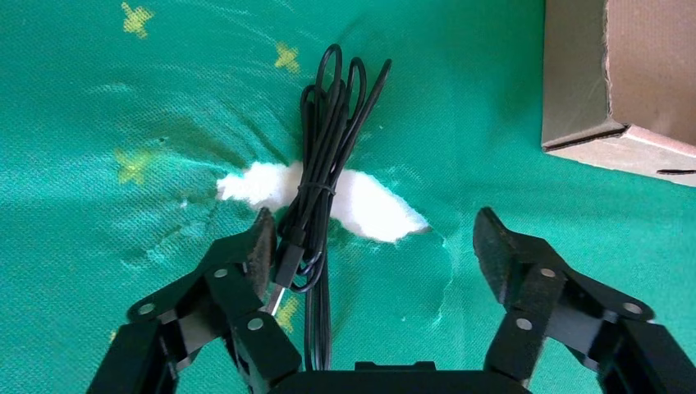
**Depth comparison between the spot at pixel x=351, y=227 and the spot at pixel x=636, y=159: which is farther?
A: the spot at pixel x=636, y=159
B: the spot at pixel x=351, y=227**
A

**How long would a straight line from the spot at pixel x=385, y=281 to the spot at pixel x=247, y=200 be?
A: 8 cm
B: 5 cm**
A

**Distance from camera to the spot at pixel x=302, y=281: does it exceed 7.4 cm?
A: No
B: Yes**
B

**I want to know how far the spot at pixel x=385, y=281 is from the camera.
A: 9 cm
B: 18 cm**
B

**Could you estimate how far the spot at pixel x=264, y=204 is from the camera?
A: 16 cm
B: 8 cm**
A

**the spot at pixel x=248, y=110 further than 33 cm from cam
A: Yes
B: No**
B

